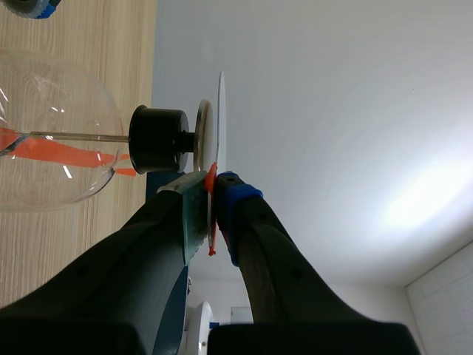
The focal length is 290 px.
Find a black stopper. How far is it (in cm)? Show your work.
Pixel: (160, 138)
Opposite edges: (128, 139), (194, 139)
Size in the image = 194 - 128 = 66 px
Real size ~ 3.3 cm
Distance from the camera = focal length * real size / size in the image = 290 * 3.3 / 66 = 14.5 cm
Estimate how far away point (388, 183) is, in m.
1.539
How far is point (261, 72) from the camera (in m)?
1.076
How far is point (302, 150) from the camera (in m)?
1.377
